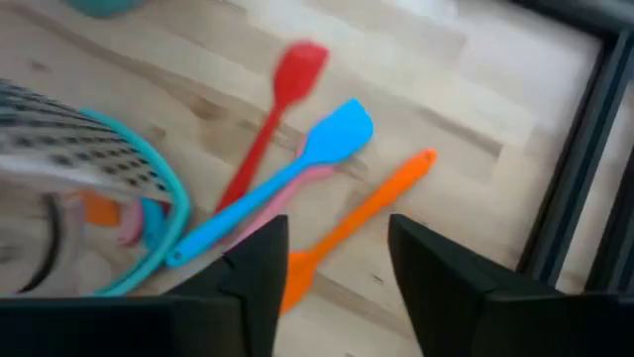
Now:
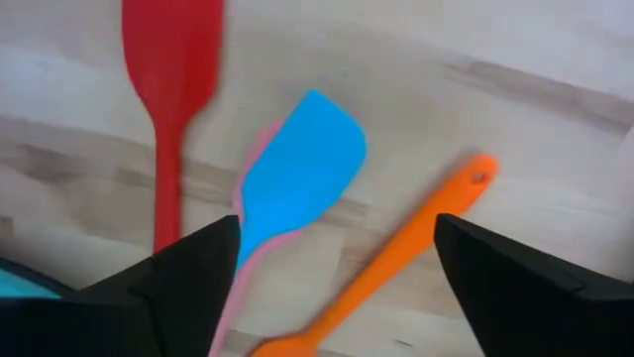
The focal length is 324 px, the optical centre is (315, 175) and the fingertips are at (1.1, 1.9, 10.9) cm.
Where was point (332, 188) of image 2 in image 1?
[351, 146]
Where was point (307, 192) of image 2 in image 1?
[339, 148]
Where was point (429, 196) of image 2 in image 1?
[401, 167]
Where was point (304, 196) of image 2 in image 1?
[337, 150]
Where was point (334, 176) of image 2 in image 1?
[355, 144]
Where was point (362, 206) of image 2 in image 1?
[365, 168]
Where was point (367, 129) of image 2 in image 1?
[374, 126]
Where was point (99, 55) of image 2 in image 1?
[258, 67]
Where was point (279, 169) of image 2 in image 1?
[328, 133]
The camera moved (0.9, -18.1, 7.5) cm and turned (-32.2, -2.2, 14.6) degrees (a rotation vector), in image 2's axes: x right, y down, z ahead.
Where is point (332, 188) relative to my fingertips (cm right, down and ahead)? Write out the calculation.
Match in image 1: (351, 146)
Lens distortion: small
Corrected for the turn = (351, 146) rotated by (32.2, 2.2, -14.6) degrees = (336, -84)
Parallax in y = -84 - 188 = -272 px
Pixels from centre = -84 - 175 = -259 px
Depth = (focal length · move down - pixels from centre · move ahead) / parallax = (324 · (-18.1) - (-259) · 7.5) / (-272) = (-5864.4 - (-1942.5)) / (-272) = -3921.9 / (-272) = 14.4 cm
Right of the camera = (x - centre x) · depth / focal length = (332 - 315) · 14.4 / 324 = 0.8 cm
Down from the camera = (y - centre y) · depth / focal length = (188 - 175) · 14.4 / 324 = 0.6 cm
Offset = (right, down, depth) - fingertips = (0.8, 0.6, 14.4) - (1.1, 1.9, 10.9) = (-0.3, -1.3, 3.5) cm
Would the fingertips close on that exact spot? no
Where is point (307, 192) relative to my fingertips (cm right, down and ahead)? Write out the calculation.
Match in image 1: (339, 148)
Lens distortion: small
Corrected for the turn = (339, 148) rotated by (32.2, 2.2, -14.6) degrees = (322, -76)
Parallax in y = -76 - 192 = -268 px
Pixels from centre = -76 - 175 = -251 px
Depth = (focal length · move down - pixels from centre · move ahead) / parallax = (324 · (-18.1) - (-251) · 7.5) / (-268) = (-5864.4 - (-1882.5)) / (-268) = -3981.9 / (-268) = 14.9 cm
Right of the camera = (x - centre x) · depth / focal length = (307 - 315) · 14.9 / 324 = -0.4 cm
Down from the camera = (y - centre y) · depth / focal length = (192 - 175) · 14.9 / 324 = 0.8 cm
Offset = (right, down, depth) - fingertips = (-0.4, 0.8, 14.9) - (1.1, 1.9, 10.9) = (-1.5, -1.1, 4.0) cm
Would the fingertips close on that exact spot? no
